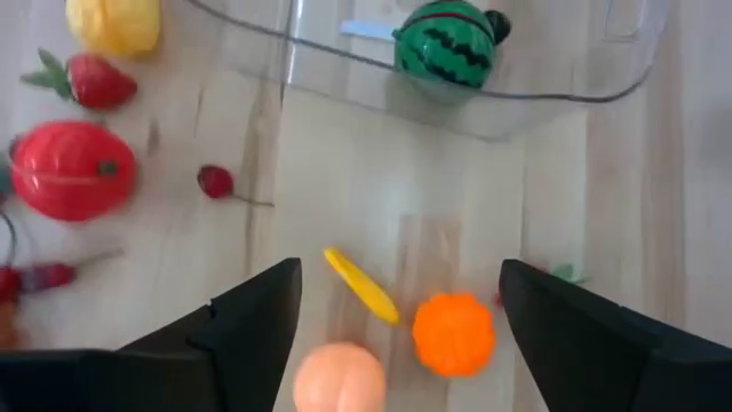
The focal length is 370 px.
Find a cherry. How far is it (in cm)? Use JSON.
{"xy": [215, 181], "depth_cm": 23.5}
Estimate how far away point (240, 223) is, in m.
0.249
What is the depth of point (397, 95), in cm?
26.3
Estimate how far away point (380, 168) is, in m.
0.259
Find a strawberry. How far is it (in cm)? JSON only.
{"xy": [88, 79], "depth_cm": 22.7}
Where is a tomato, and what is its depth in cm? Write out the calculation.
Pixel: (70, 169)
Edges: (73, 121), (73, 221)
Size in the image = 221 - 121 = 100 px
Actual size ≈ 5.7 cm
Distance = focal length × actual size / size in the image = 370 × 5.7 / 100 = 21.1 cm
